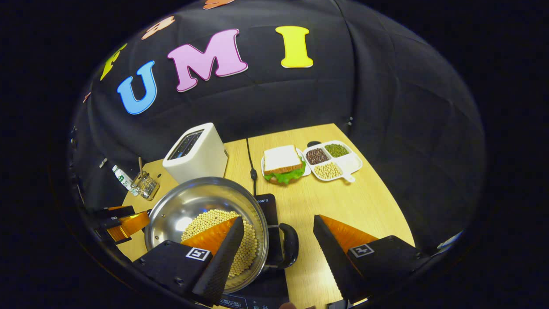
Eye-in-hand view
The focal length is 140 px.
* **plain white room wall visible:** no
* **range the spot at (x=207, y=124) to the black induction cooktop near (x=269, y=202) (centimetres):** 35
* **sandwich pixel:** (x=283, y=165)
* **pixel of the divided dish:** (x=332, y=161)
